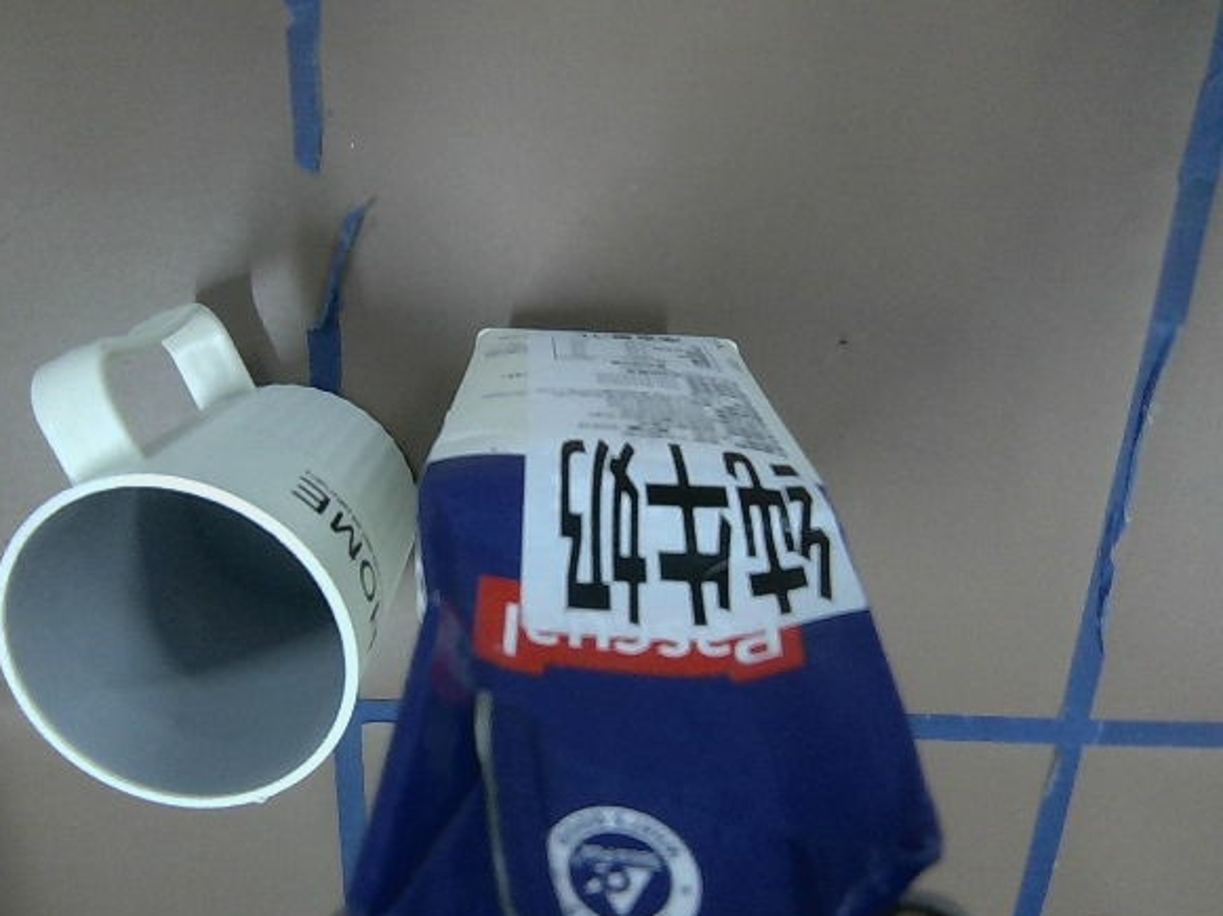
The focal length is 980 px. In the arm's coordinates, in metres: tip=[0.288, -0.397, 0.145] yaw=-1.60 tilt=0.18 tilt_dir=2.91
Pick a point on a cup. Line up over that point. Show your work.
Cup: at (192, 599)
Spot straight below the gripper: (609, 533)
Error right in the picture ≈ -0.122 m
Error up in the picture ≈ -0.009 m
Picture right, in the arm's axes = (cos(yaw), sin(yaw)) = (cos(-1.60), sin(-1.60)) = (-0.029, -1.000)
Picture up, in the arm's axes = (-sin(yaw), cos(yaw)) = (1.000, -0.029)
Move = error right × picture right + error up × picture up = -0.122 × (-0.029, -1.000) + (-0.009) × (1.000, -0.029) = (-0.005, 0.122) m
Target = tip + move = (0.288, -0.397) + (-0.005, 0.122) = (0.283, -0.275) m
Length of the move = √((-0.005)² + 0.122²) = 0.122 m
Lined up to begin with (within 0.02 m)? 0.122 ≥ 0.02, so no
